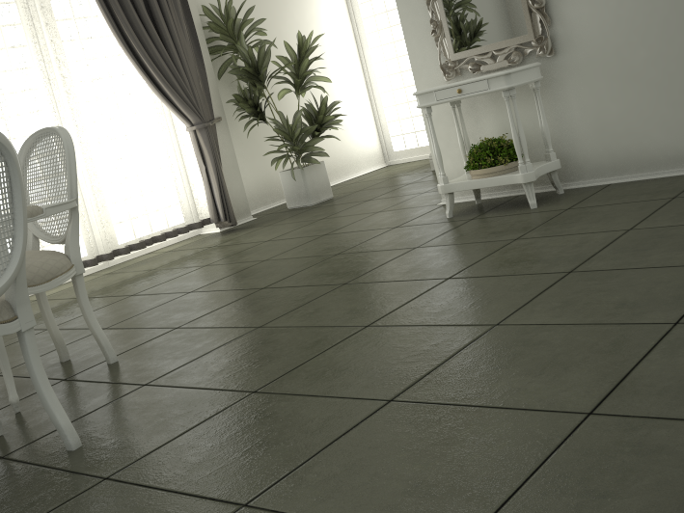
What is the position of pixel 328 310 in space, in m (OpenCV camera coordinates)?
(-0.06, 0.23, 3.72)

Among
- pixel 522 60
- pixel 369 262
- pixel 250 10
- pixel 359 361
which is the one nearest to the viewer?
pixel 359 361

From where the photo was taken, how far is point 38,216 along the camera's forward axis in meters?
3.44

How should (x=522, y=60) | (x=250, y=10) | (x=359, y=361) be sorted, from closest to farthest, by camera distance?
(x=359, y=361) < (x=522, y=60) < (x=250, y=10)

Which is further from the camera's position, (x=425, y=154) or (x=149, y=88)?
(x=425, y=154)

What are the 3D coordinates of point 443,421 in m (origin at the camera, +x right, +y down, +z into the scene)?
(0.26, 0.43, 2.24)

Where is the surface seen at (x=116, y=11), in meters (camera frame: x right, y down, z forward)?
(-1.75, -1.90, 6.51)

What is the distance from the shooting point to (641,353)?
2348mm

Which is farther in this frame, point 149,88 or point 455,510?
point 149,88

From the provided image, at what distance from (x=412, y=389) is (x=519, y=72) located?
2.79 metres

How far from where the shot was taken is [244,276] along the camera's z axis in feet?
16.5

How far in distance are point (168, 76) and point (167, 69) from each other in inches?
2.1

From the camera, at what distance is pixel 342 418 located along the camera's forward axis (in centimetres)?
244

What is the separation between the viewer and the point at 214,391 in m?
2.98

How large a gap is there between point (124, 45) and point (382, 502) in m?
5.47

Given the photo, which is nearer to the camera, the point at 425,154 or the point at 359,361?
the point at 359,361

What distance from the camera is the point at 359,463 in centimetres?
212

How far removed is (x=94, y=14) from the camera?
6.58 meters

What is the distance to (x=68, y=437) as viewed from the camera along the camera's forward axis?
274cm

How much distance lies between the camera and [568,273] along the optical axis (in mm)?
3328

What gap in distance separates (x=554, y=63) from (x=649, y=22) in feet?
2.04

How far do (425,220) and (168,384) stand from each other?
8.40ft

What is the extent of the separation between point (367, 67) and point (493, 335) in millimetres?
7113
